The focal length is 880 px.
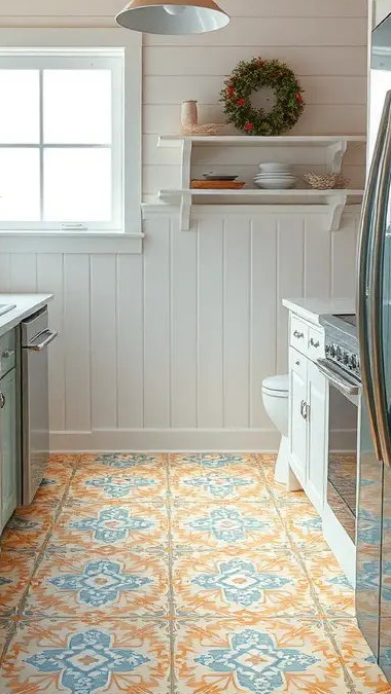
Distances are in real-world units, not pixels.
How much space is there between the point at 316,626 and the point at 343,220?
2513 mm

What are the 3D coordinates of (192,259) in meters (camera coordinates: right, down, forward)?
(-0.01, -0.47, 4.66)

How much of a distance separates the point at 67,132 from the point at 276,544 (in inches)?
97.0

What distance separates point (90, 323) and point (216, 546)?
5.52ft

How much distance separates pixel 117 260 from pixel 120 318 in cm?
31

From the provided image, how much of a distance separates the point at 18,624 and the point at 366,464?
3.85 ft

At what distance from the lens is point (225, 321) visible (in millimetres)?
4703

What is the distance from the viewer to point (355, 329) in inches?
113

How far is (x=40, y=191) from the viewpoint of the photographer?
15.2ft

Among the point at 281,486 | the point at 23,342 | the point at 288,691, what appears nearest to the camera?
the point at 288,691

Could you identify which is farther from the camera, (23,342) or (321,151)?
(321,151)

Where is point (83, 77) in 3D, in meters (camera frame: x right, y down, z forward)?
(-0.59, -1.44, 4.60)

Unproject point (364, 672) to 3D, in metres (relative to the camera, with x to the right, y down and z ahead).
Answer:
(0.46, 0.89, 2.45)

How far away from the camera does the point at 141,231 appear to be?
15.1 ft

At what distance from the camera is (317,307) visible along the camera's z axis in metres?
3.54

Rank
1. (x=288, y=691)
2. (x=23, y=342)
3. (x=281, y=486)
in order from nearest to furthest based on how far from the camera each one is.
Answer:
(x=288, y=691)
(x=23, y=342)
(x=281, y=486)

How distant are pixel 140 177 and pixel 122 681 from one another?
111 inches

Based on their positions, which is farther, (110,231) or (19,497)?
(110,231)

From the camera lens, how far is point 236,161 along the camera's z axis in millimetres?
4602

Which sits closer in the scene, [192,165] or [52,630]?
[52,630]

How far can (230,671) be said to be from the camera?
2.43 meters

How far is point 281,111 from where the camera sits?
14.5 ft

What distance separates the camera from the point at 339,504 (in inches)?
116
